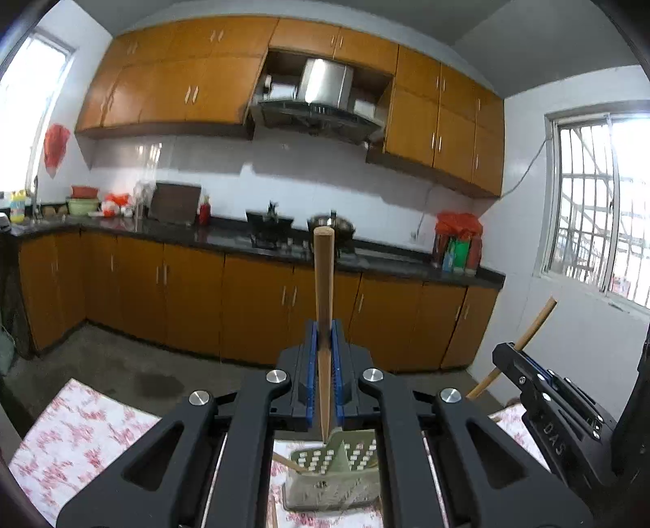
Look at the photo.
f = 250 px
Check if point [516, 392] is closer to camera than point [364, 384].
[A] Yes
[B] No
B
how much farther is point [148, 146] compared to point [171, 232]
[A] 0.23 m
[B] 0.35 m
A
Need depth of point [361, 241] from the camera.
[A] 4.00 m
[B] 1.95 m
B
